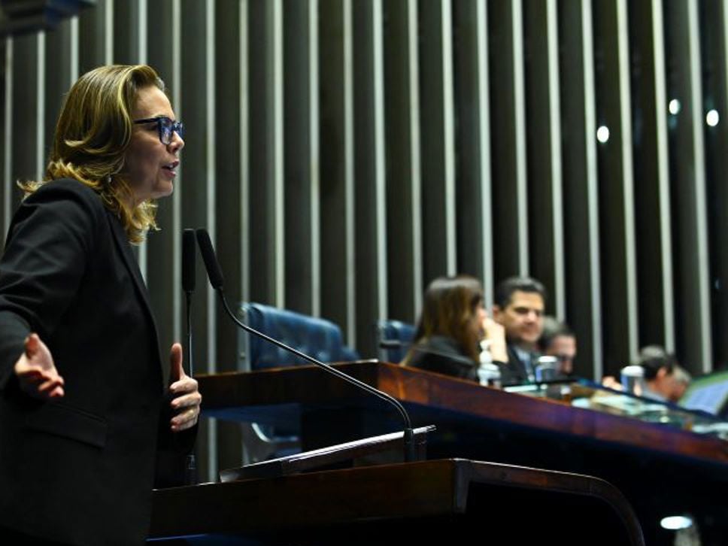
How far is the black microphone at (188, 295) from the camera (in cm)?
434.4
